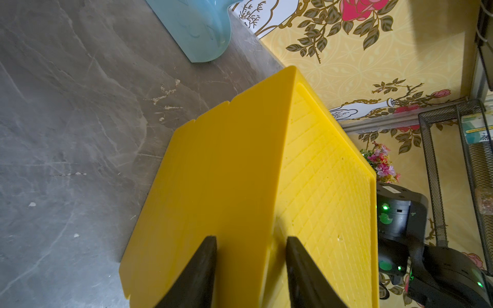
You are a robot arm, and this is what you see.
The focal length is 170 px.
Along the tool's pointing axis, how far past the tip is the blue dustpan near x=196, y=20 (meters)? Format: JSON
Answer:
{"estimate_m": 0.319}
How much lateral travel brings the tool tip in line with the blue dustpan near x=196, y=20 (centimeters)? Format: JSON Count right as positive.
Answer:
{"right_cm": -9.4}
